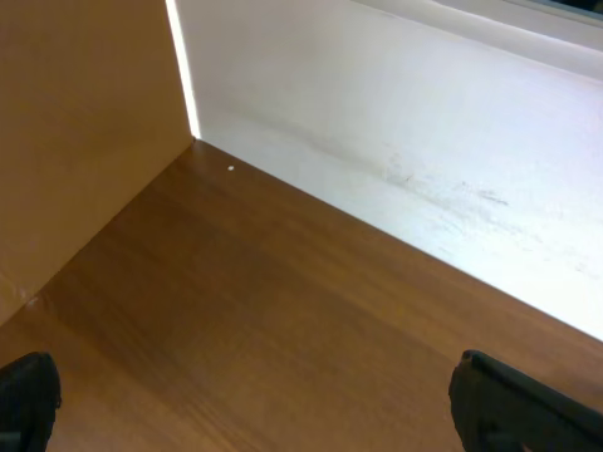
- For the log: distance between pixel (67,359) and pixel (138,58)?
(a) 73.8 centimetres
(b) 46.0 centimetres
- b
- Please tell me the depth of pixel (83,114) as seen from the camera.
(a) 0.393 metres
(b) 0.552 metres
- b
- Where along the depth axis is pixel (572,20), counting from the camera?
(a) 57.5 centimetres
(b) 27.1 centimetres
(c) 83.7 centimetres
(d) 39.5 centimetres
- d
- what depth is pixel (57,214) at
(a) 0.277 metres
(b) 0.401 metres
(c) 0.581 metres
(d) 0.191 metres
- c
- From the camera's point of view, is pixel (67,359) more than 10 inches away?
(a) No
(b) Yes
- b
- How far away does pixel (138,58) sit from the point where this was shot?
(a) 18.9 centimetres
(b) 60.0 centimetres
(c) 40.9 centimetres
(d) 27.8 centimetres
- b
